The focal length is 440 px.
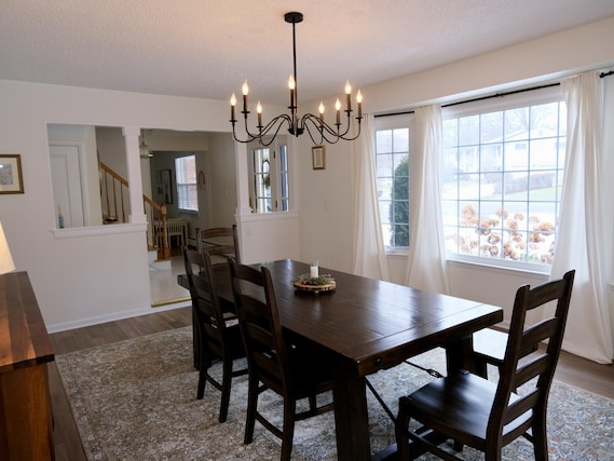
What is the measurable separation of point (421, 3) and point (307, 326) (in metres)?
1.96

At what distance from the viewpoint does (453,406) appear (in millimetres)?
1827

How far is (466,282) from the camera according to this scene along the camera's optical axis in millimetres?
4299

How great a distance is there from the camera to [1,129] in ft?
13.1

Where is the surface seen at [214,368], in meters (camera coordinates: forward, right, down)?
(3.38, -0.71, 1.06)

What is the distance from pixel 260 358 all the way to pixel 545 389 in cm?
131

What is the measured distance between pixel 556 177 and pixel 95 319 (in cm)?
457

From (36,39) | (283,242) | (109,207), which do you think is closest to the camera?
(36,39)

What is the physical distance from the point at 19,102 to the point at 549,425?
4881mm

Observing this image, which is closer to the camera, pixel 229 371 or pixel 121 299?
pixel 229 371

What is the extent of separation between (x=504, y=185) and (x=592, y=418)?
2.14 m

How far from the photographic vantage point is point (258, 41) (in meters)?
3.13

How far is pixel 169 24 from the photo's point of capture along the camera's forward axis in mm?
2772

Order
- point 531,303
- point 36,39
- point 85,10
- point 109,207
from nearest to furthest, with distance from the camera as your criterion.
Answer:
point 531,303 → point 85,10 → point 36,39 → point 109,207

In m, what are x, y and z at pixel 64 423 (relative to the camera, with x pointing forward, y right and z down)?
(2.69, -1.47, 1.17)

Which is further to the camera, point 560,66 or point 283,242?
point 283,242

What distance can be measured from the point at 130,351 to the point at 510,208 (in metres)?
3.59

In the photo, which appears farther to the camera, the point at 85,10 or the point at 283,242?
the point at 283,242

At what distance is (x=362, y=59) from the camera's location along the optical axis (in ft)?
12.1

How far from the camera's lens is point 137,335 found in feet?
13.7

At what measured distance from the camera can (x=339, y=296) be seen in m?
2.58

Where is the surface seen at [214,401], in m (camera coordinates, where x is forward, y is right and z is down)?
(2.88, -0.61, 1.12)

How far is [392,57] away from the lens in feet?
12.0
